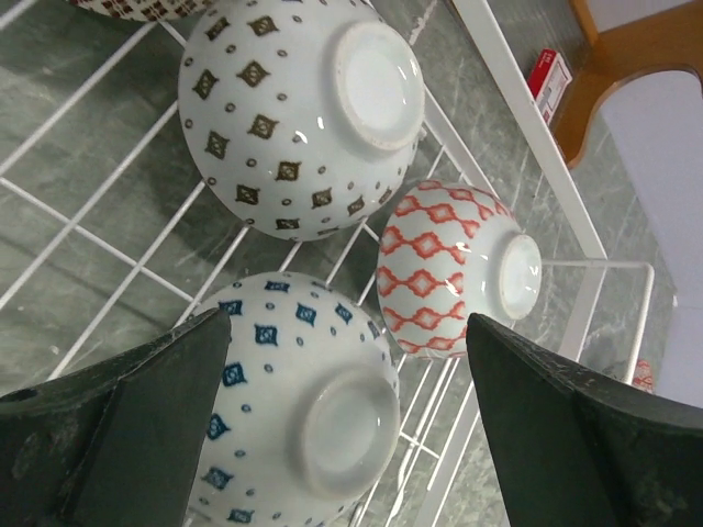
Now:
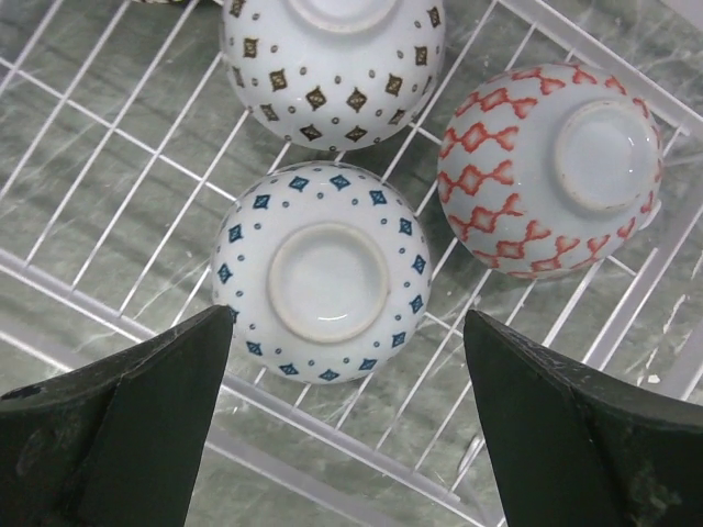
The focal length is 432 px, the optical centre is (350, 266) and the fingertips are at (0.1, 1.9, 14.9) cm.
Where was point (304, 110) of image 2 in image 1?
[302, 206]
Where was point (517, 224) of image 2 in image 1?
[457, 326]
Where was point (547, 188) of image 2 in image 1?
[487, 300]
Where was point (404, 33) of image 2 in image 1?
[405, 152]
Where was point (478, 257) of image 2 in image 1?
[400, 344]
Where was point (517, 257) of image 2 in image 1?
[443, 349]
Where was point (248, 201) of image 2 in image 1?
[244, 330]
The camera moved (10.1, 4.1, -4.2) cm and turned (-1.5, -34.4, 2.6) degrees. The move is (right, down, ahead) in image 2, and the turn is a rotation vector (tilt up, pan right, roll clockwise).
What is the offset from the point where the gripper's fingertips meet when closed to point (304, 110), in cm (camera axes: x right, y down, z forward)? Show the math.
In image 1: (302, 206)
Lens distortion: small
With the camera's turn undone = (302, 206) rotated by (1.5, 34.4, -2.6) degrees = (577, 182)
Parallax in x = 577 - 304 = 273 px
Pixels from centre = 577 - 350 = 227 px
Depth = (focal length * move right - pixels from centre * move ahead) / parallax = (432 * 10.1 - 227 * (-4.2)) / 273 = (4363.2 - (-953.4)) / 273 = 5316.6 / 273 = 19.5 cm
Right of the camera = (x - centre x) * depth / focal length = (304 - 350) * 19.5 / 432 = -2.1 cm
Down from the camera = (y - centre y) * depth / focal length = (110 - 266) * 19.5 / 432 = -7.0 cm
From the fingertips = (right, down, depth) - fingertips = (-2.1, -7.0, 19.5) - (0.1, 1.9, 14.9) = (-2.2, -8.9, 4.6) cm
Between the fingers? no
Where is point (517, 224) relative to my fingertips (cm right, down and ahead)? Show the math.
In image 1: (457, 326)
Lens distortion: small
With the camera's turn undone = (457, 326) rotated by (1.5, 34.4, -2.6) degrees = (838, 324)
Parallax in x = 838 - 517 = 321 px
Pixels from centre = 838 - 350 = 488 px
Depth = (focal length * move right - pixels from centre * move ahead) / parallax = (432 * 10.1 - 488 * (-4.2)) / 321 = (4363.2 - (-2049.6)) / 321 = 6412.8 / 321 = 20.0 cm
Right of the camera = (x - centre x) * depth / focal length = (517 - 350) * 20.0 / 432 = 7.7 cm
Down from the camera = (y - centre y) * depth / focal length = (224 - 266) * 20.0 / 432 = -1.9 cm
From the fingertips = (right, down, depth) - fingertips = (7.7, -1.9, 20.0) - (0.1, 1.9, 14.9) = (7.6, -3.8, 5.1) cm
Between the fingers? no
